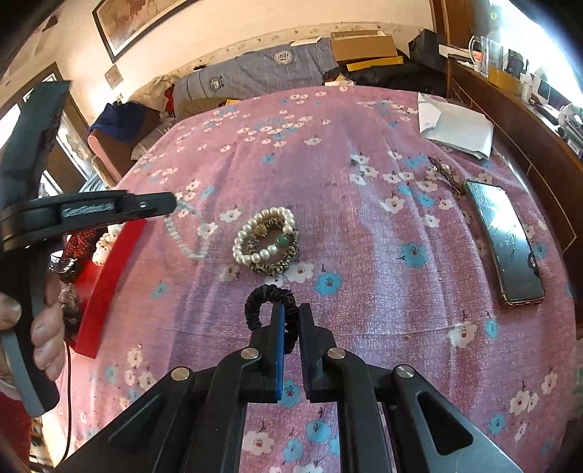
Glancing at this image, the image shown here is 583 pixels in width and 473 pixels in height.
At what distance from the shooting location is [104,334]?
0.203 metres

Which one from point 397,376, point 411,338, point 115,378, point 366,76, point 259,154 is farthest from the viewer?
point 366,76

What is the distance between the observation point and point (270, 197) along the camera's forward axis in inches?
10.38

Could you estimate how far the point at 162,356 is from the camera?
17.7cm

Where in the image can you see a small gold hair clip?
(446,174)

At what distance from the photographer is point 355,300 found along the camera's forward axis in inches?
6.77

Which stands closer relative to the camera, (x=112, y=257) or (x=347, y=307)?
(x=347, y=307)

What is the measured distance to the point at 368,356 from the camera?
0.145m

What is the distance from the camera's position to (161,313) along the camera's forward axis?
205 millimetres

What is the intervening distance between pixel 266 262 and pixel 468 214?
0.225 metres

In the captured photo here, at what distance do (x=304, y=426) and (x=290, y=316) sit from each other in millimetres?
92

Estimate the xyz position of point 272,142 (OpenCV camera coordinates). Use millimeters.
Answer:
(-26, -181, 343)

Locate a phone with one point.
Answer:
(504,240)

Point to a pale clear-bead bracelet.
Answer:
(184, 238)

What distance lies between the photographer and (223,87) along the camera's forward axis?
128.3 centimetres

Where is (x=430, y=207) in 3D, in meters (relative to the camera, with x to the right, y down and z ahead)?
(0.154, -0.048, 0.204)

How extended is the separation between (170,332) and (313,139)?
32.9 cm

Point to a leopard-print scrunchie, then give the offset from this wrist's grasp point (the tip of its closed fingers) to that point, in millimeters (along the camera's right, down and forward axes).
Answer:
(271, 267), offset (-16, -22, 71)

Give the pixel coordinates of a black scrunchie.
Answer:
(260, 300)

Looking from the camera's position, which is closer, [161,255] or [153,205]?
[153,205]

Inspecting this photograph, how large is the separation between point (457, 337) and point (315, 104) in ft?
1.576

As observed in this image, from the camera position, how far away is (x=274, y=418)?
133 mm
